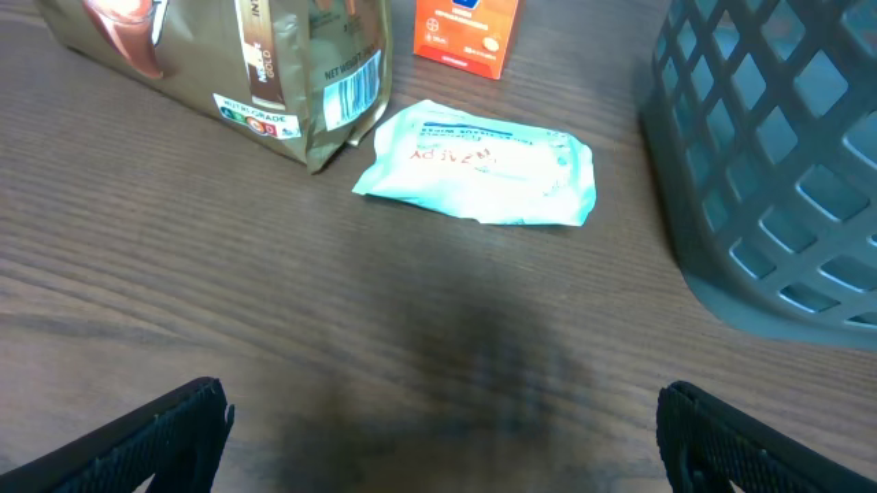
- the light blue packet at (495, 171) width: 5.8 centimetres
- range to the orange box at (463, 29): 30.2 centimetres
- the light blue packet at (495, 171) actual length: 12.7 centimetres
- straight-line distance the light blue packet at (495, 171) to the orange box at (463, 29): 12.9 centimetres
